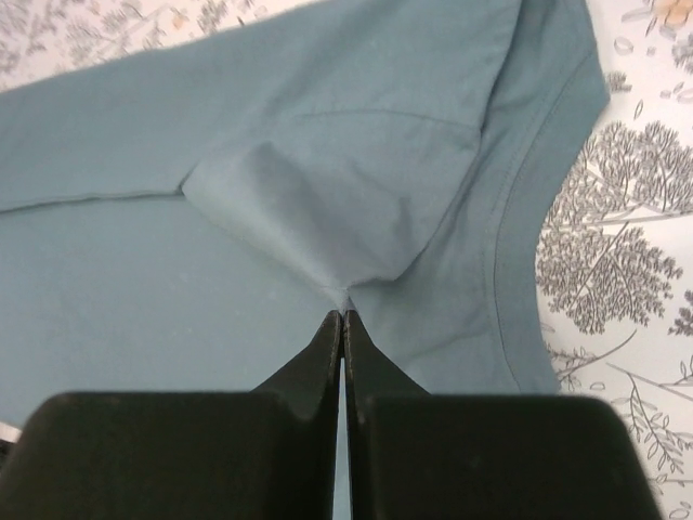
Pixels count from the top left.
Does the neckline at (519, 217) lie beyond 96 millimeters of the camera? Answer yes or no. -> yes
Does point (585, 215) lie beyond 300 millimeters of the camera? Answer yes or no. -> no
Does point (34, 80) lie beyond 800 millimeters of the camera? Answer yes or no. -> no
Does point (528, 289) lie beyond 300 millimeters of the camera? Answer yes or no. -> no
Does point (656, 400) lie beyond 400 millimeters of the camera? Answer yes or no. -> no
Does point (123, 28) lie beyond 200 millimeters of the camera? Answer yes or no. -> yes
